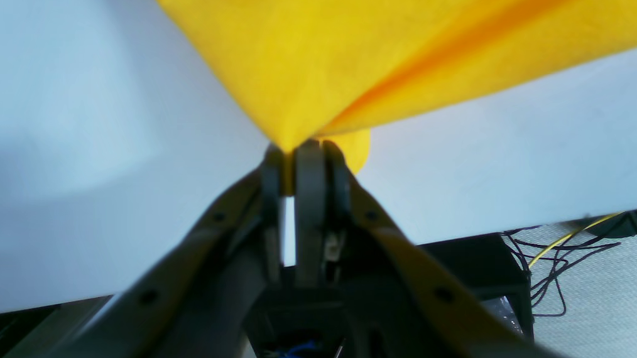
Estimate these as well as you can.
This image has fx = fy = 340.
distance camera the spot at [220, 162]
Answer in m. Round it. About 0.18m.
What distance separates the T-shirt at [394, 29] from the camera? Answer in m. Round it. About 0.13m.
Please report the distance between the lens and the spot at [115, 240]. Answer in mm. About 215mm.
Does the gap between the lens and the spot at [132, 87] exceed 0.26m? No.
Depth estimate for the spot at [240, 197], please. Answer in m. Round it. About 0.09m.
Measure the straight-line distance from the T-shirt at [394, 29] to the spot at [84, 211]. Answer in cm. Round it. About 21cm.
